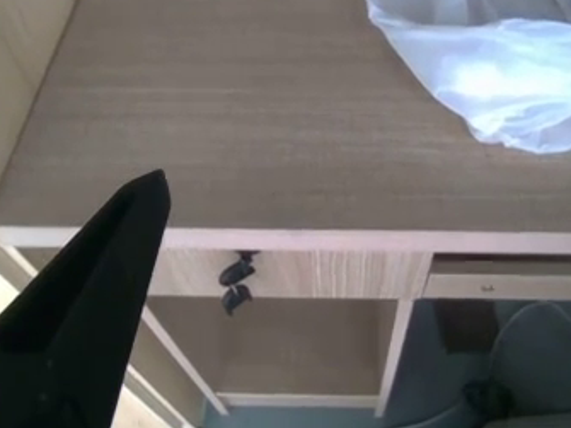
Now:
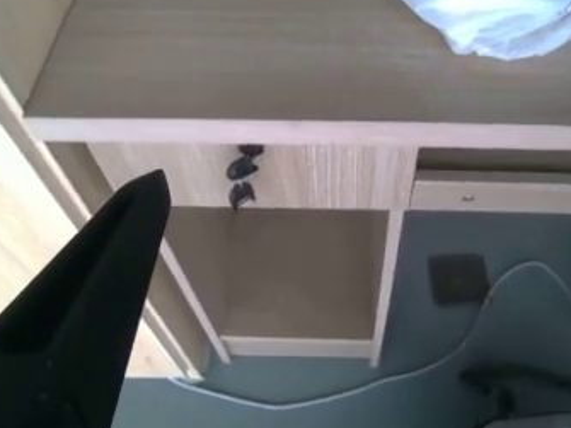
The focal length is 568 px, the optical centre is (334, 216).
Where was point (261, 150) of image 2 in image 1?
[259, 252]
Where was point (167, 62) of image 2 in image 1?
[151, 153]
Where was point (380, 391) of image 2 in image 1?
out of view
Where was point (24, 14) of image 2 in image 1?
out of view
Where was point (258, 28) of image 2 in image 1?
[253, 109]
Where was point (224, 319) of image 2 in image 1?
[220, 375]
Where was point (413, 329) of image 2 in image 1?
[419, 377]
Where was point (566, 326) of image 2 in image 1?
out of view
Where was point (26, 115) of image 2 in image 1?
out of view
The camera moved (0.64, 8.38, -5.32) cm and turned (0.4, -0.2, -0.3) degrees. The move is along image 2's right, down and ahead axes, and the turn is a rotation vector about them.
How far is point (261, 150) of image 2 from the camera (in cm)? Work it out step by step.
Same point in image 1: (259, 252)
Lens distortion: small
With the camera's turn undone = (259, 252) rotated by (-0.4, 0.2, 0.3) degrees = (261, 256)
Disparity in y = 256 − 150 = 106 px
Pixels from centre = 256 − 216 = 40 px
Depth = (focal length × move down − pixels from centre × move ahead) / disparity = (568 × 8.38 − 40 × (-5.32)) / 106 = (4759.84 − (-212.8)) / 106 = 4972.64 / 106 = 46.9 cm
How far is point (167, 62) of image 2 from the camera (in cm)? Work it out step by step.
Same point in image 1: (151, 153)
Lens distortion: small
With the camera's turn undone = (151, 153) rotated by (-0.4, 0.2, 0.3) degrees = (154, 156)
Disparity in y = 156 − 62 = 94 px
Pixels from centre = 156 − 216 = -60 px
Depth = (focal length × move down − pixels from centre × move ahead) / disparity = (568 × 8.38 − (-60) × (-5.32)) / 94 = (4759.84 − 319.2) / 94 = 4440.64 / 94 = 47.2 cm
